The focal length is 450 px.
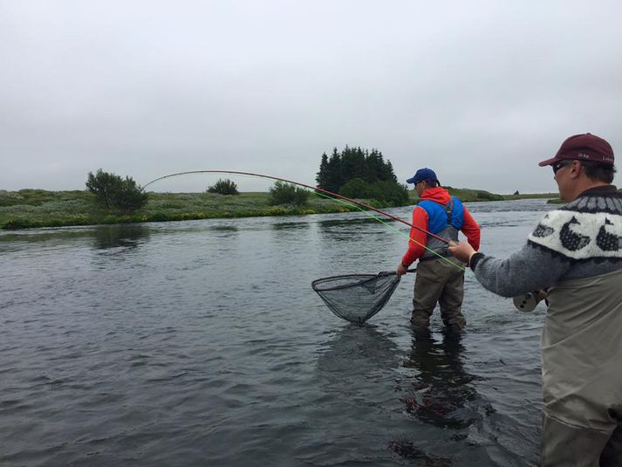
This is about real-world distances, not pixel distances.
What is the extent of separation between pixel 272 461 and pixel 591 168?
392 centimetres

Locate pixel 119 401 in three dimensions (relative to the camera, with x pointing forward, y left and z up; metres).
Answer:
(6.06, 2.58, -2.26)

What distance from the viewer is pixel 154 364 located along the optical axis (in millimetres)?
7441

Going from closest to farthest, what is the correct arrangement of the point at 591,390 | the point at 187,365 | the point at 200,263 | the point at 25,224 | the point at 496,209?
the point at 591,390, the point at 187,365, the point at 200,263, the point at 25,224, the point at 496,209

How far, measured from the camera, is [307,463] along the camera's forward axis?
4.56 metres

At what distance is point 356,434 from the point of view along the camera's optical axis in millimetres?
5078

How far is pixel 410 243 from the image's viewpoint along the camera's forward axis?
723cm

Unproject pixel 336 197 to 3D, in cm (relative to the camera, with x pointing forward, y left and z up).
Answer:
(641, -36, 51)

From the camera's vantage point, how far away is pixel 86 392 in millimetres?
6414

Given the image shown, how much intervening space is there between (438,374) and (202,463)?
3.57 meters

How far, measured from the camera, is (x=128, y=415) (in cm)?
564

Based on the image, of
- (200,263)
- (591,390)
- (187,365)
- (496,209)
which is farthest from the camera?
(496,209)

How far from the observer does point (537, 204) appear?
250 ft

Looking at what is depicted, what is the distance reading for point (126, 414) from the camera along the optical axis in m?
5.70

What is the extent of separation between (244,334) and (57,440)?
4.26 meters

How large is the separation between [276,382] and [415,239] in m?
3.06

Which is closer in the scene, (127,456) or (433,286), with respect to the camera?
(127,456)

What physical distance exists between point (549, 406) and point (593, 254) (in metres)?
1.08

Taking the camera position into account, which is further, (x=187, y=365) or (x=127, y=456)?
(x=187, y=365)

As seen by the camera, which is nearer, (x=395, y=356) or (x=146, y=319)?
(x=395, y=356)

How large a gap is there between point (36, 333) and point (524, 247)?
32.4 ft

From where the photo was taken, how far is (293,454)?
186 inches

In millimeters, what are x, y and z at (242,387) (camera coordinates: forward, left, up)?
(6465, 975, -2201)
